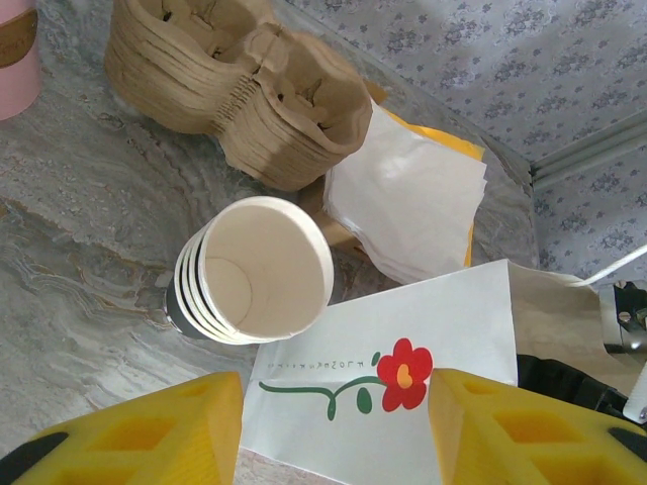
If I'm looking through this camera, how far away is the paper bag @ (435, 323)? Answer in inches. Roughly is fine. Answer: 8 in
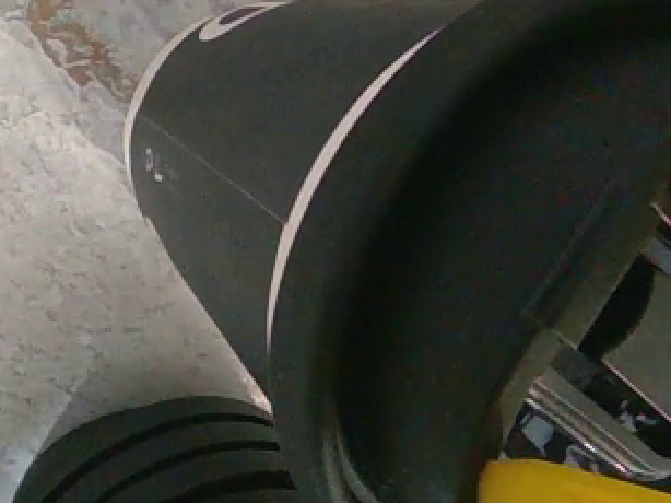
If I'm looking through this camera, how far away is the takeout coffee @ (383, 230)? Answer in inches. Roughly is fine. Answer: 4 in
